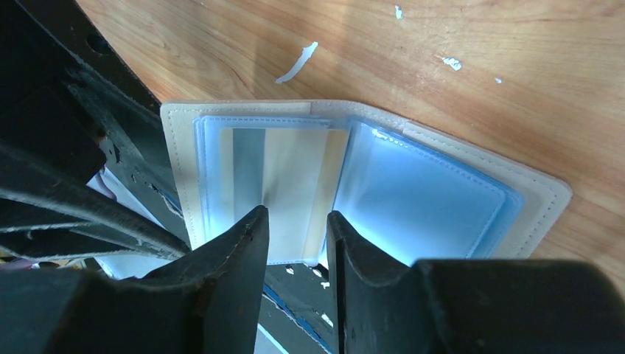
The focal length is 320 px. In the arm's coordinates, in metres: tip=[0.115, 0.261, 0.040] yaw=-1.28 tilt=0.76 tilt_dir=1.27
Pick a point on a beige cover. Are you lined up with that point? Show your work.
Beige cover: pixel (545, 192)
Going straight down, the gripper lands at: (306, 207)
Gap right in the picture ≈ 0.087 m
Gap up in the picture ≈ 0.030 m
Picture right, in the arm's axes = (cos(yaw), sin(yaw)) = (cos(-1.28), sin(-1.28)) = (0.287, -0.958)
Picture up, in the arm's axes = (-sin(yaw), cos(yaw)) = (0.958, 0.287)
Move = gap right × picture right + gap up × picture up = 0.087 × (0.287, -0.958) + 0.030 × (0.958, 0.287) = (0.054, -0.075) m
New position = tip + move = (0.115, 0.261) + (0.054, -0.075) = (0.169, 0.186) m
Length of the move = √(0.054² + (-0.075)²) = 0.092 m
Lined up (within 0.02 m)? 0.092 ≥ 0.02, so no
